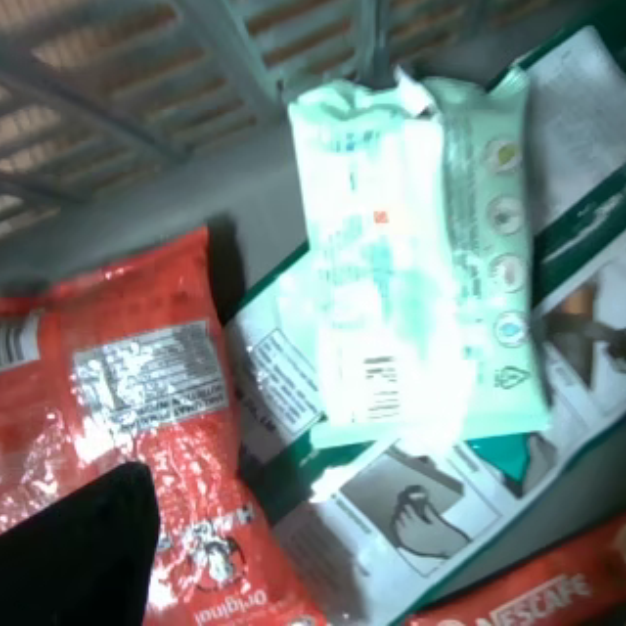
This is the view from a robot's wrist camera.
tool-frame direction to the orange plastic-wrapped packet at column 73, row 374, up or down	down
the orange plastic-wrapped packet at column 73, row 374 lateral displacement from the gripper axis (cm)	10.5 to the left
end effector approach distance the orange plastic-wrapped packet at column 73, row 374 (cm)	9.3
